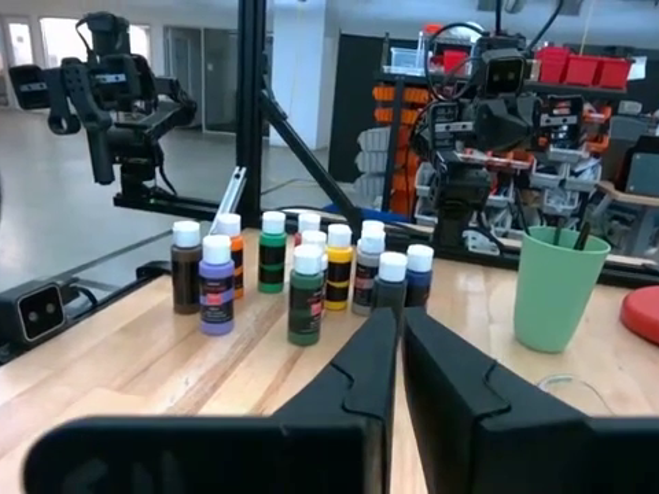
Input: To shift a zoomed-in viewing window from the cap at (187, 228) over to the green cup, would the window move left or right? Format: JSON
Output: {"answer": "right"}
Input: Splitting the image with a vertical line between the green cup and the cap at (187, 228), is the cap at (187, 228) in the left or right part? Format: JSON
Output: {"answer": "left"}
